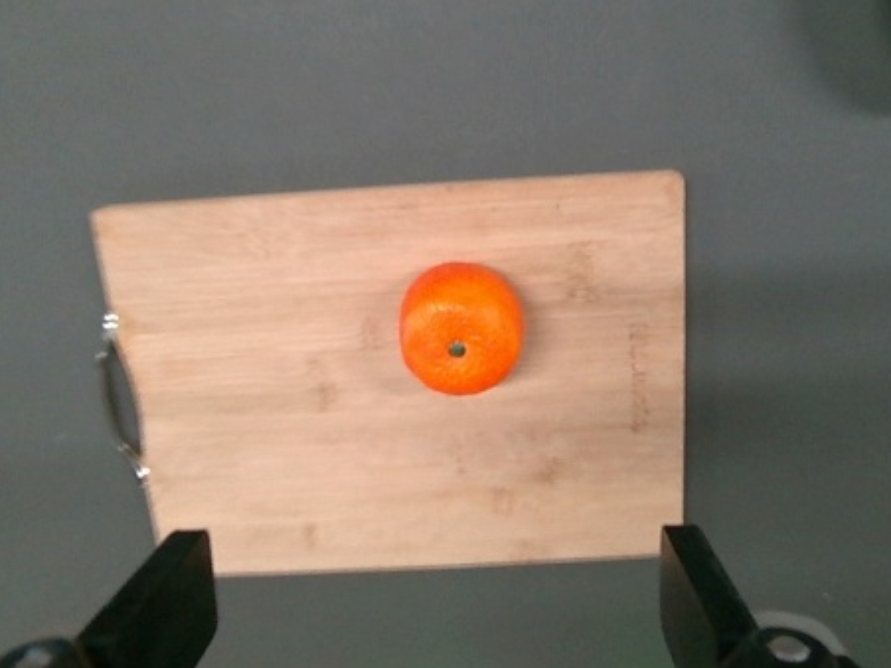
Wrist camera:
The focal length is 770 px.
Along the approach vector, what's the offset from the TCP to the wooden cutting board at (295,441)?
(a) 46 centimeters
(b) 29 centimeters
b
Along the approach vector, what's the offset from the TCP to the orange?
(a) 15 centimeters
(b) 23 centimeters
b
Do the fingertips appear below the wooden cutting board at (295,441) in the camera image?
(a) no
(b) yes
b
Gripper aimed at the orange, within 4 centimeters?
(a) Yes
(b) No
a
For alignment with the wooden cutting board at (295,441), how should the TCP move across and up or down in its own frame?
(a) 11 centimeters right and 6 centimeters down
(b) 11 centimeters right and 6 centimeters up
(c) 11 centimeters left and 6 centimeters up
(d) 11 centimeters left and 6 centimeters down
d
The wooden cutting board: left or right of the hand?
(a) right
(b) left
b
